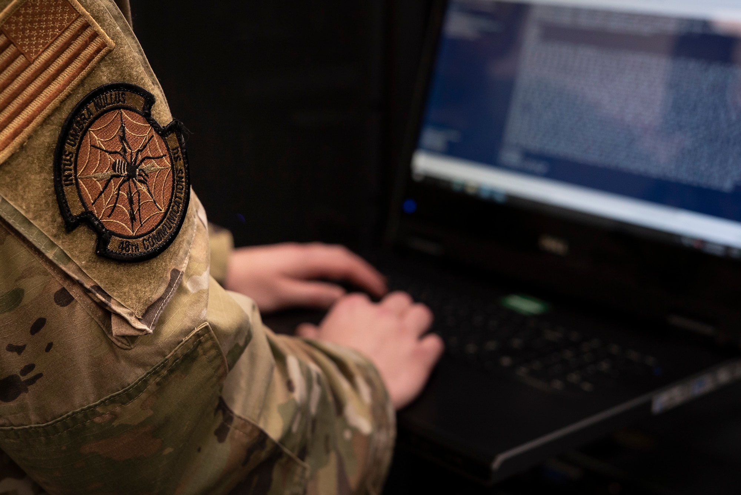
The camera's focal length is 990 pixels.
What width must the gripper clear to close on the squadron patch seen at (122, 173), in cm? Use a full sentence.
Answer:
The true width of the squadron patch seen at (122, 173) is 9.0 cm.
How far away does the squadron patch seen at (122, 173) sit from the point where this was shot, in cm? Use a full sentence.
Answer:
The squadron patch seen at (122, 173) appears at a camera distance of 50.4 cm.
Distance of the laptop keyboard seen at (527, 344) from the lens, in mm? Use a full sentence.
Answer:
The laptop keyboard seen at (527, 344) is at a depth of 806 mm.
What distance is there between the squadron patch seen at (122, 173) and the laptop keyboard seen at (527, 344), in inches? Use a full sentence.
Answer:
Measured point to point, the squadron patch seen at (122, 173) and the laptop keyboard seen at (527, 344) are 16.2 in apart.
